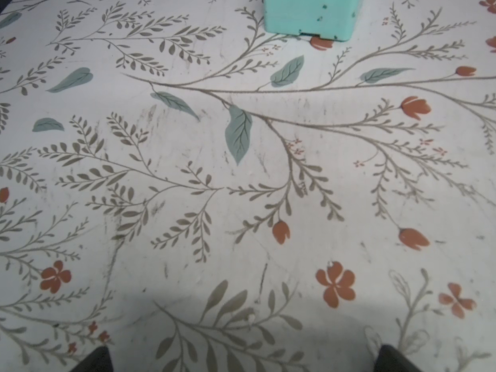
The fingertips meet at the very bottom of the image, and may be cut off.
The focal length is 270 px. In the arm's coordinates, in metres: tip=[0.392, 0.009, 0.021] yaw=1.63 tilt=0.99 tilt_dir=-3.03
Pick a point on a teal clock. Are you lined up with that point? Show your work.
Teal clock: pixel (312, 0)
Where the gripper would land if lowered vertically: (244, 359)
Offset right in the picture ≈ 0.045 m
Offset up in the picture ≈ 0.181 m
Picture right, in the arm's axes = (cos(yaw), sin(yaw)) = (cos(1.63), sin(1.63)) = (-0.059, 0.998)
Picture up, in the arm's axes = (-sin(yaw), cos(yaw)) = (-0.998, -0.059)
Move = offset right * picture right + offset up * picture up = 0.045 * (-0.059, 0.998) + 0.181 * (-0.998, -0.059) = (-0.183, 0.034) m
New position = tip + move = (0.392, 0.009) + (-0.183, 0.034) = (0.209, 0.043) m
Distance to move = sqrt((-0.183)^2 + 0.034^2) = 0.186 m
Lined up (within 0.02 m)? 0.186 >= 0.02, so no
